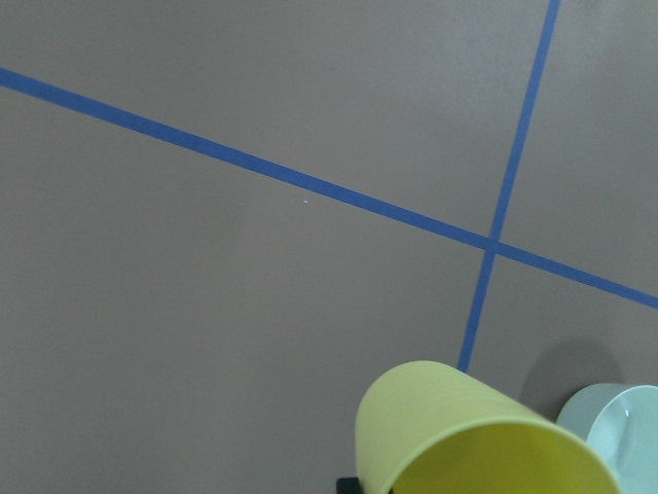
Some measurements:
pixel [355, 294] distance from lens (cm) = 34.8
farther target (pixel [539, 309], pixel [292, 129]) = pixel [539, 309]
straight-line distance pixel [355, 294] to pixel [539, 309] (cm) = 16.5
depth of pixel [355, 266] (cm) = 34.7
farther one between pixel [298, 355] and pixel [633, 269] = pixel [633, 269]
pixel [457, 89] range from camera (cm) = 36.6
